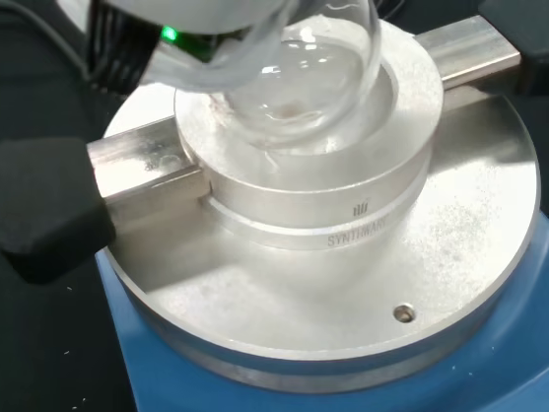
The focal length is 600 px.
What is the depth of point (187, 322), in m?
0.168
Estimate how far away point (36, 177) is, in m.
0.169
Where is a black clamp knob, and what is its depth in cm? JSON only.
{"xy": [42, 207], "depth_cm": 16.3}
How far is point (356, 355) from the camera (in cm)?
15.9
